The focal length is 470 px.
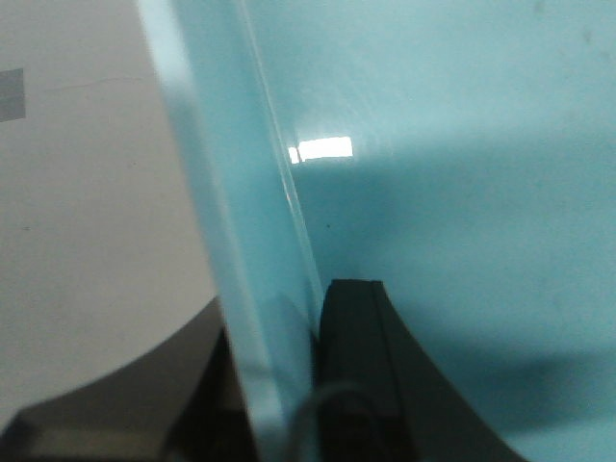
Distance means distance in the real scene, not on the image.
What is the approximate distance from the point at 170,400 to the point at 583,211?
13.0cm

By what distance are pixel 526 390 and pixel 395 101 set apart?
3.83 inches

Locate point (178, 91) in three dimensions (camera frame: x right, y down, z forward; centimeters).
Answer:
(-1.7, -1.7, 6.8)

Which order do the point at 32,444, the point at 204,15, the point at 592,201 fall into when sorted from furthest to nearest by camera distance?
the point at 592,201, the point at 204,15, the point at 32,444

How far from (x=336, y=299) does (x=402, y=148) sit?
0.201ft

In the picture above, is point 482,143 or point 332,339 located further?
point 482,143

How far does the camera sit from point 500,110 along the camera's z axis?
0.464 feet

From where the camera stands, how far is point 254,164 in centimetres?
10.4

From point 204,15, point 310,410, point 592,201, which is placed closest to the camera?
point 310,410

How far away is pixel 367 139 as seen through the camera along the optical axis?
14.5cm

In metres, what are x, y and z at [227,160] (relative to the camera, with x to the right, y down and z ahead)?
(-0.012, -0.009, 0.081)

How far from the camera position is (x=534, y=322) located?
0.144 m

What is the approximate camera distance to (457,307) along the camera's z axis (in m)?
0.146

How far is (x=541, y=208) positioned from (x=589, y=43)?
0.050 metres

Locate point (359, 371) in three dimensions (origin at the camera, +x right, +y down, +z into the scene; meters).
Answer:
(0.010, 0.026, 0.078)

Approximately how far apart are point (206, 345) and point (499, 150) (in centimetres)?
10.6

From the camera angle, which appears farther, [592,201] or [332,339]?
[592,201]

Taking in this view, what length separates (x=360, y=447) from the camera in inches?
2.63

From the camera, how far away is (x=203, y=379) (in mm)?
69

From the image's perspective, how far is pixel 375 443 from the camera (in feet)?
0.215

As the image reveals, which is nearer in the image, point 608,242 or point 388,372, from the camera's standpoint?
point 388,372

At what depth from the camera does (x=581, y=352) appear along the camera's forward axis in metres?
0.144

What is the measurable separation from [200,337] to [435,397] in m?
0.040
